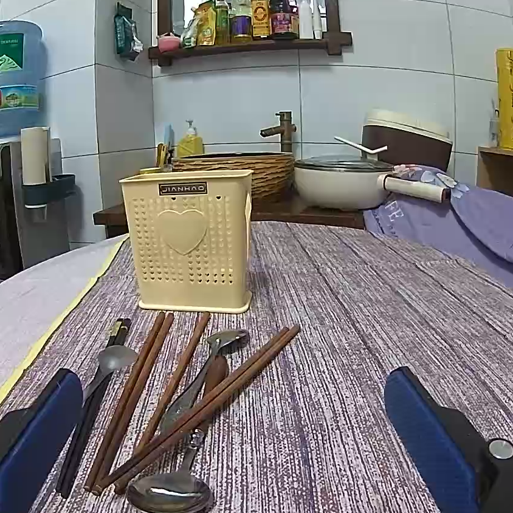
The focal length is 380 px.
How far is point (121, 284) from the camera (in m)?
0.514
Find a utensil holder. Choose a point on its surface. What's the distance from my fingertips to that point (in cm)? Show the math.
Where the fingertips would meet: at (234, 364), depth ≈ 12.9 cm
Utensil holder: at (189, 222), depth ≈ 39.6 cm
Forward = object depth - fingertip depth = 39.6 - 12.9 = 26.7 cm
Right of the fingertips ≈ -4.6 cm
Down from the fingertips ≈ -7.8 cm
Total distance = √(forward² + right² + down²) = √(26.7² + (-4.6)² + (-7.8)²) = 28.2 cm
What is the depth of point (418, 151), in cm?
100.3
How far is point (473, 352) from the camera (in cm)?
29.9
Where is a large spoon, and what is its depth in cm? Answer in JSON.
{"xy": [219, 342], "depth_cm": 34.1}
